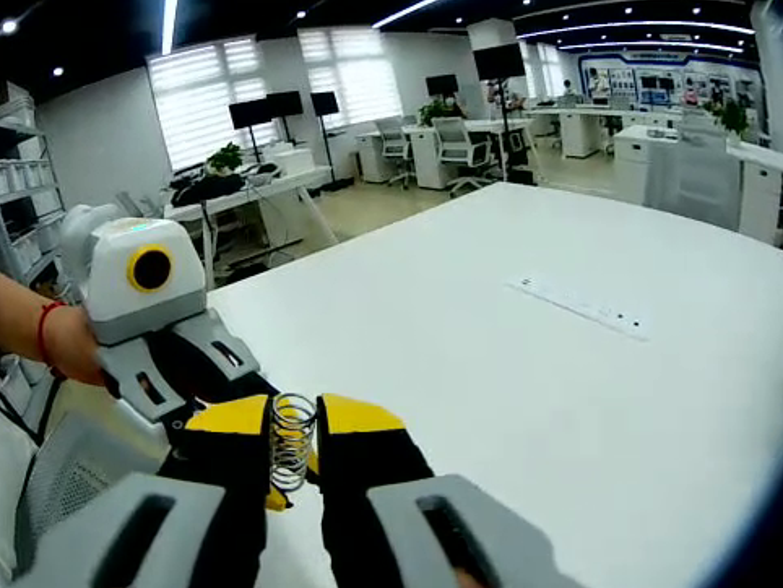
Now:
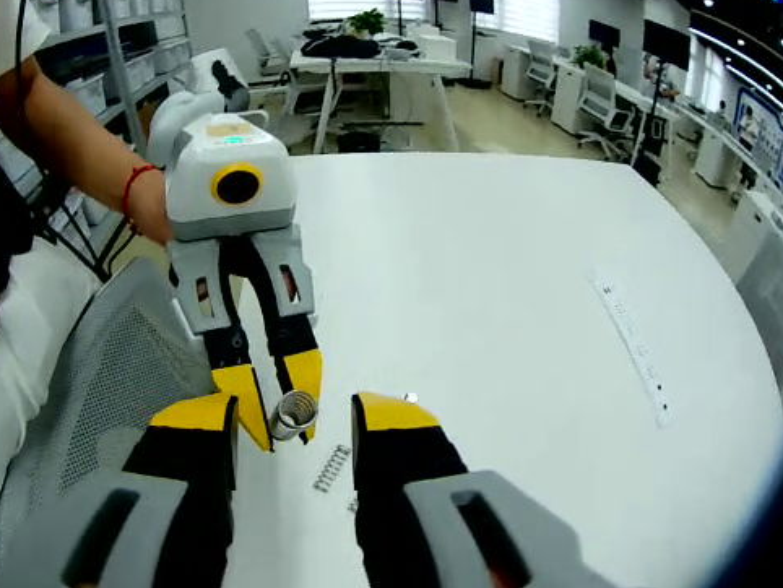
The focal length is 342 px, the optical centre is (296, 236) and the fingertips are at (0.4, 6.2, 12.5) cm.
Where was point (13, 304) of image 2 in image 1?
out of view
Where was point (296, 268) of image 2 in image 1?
[227, 341]
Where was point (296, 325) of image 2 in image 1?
[249, 382]
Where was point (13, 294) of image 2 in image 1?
out of view
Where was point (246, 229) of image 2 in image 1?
[167, 320]
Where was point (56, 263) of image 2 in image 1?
out of view
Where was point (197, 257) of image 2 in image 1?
[129, 356]
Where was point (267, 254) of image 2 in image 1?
[195, 338]
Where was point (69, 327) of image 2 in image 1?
[18, 487]
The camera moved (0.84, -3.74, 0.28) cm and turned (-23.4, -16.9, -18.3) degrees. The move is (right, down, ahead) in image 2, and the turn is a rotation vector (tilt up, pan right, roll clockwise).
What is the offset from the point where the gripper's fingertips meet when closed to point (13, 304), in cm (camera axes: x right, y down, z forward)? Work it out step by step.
In image 1: out of view, so can't triangulate
Depth by eye ≈ 16.8 cm
Right of the camera ≈ -19.0 cm
Down from the camera ≈ 4.6 cm
Offset = (right, down, depth) - fingertips = (-19.0, 4.6, 16.8) - (0.4, 6.2, 12.5) = (-19.4, -1.6, 4.3) cm
Between the fingers? no
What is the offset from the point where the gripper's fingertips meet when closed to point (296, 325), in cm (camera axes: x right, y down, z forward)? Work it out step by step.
In image 1: (249, 382)
Lens distortion: too large to triangulate
Depth by eye ≈ 18.3 cm
Right of the camera = (x - centre x) * depth / focal length = (296 - 296) * 18.3 / 342 = 0.0 cm
Down from the camera = (y - centre y) * depth / focal length = (325 - 236) * 18.3 / 342 = 4.8 cm
Offset = (right, down, depth) - fingertips = (0.0, 4.8, 18.3) - (0.4, 6.2, 12.5) = (-0.4, -1.4, 5.8) cm
Between the fingers? no
